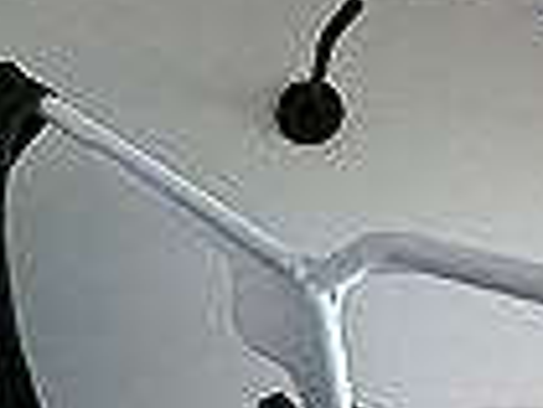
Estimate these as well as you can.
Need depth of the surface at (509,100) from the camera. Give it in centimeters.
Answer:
About 30 cm.
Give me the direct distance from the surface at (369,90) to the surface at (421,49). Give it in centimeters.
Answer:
About 4 cm.
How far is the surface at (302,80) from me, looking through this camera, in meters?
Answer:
About 0.30 m.
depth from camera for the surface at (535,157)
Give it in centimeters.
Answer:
About 30 cm.
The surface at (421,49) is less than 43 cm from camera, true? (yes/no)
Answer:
Yes.
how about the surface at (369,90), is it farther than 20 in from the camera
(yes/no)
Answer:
No.
